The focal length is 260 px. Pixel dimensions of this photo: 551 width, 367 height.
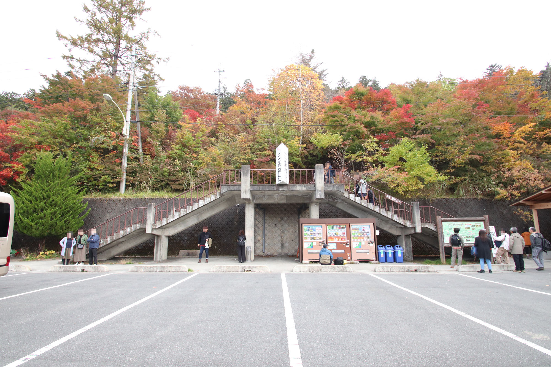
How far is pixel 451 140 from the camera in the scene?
18.3 meters

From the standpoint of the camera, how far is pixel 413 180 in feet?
55.0

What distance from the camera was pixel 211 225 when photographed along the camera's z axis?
17891 millimetres

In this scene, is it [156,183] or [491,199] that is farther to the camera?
[156,183]

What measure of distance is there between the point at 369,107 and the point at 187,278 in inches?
709

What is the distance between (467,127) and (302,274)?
16191 mm

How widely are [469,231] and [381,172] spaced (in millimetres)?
5615

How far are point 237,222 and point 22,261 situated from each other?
38.9 ft

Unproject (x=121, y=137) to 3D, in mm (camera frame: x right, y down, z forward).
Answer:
(-11453, -3433, 19594)

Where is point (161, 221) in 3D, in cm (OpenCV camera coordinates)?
(-635, 210, 1466)

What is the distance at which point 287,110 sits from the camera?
23.0 meters

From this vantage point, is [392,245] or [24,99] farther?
[24,99]

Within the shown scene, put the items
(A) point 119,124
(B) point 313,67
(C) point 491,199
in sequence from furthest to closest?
(B) point 313,67
(A) point 119,124
(C) point 491,199

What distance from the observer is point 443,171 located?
19.0m

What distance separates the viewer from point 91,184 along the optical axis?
20.0 meters

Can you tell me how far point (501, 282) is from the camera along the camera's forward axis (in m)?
8.44

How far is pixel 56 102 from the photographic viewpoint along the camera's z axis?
2245 centimetres

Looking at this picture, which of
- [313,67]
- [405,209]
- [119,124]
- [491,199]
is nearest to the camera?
[405,209]

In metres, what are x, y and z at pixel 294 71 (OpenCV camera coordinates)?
(1.69, -10.04, 23.72)

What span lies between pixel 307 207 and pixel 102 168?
1568 centimetres

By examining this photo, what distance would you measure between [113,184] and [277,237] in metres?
13.0

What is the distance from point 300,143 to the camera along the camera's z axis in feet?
69.5
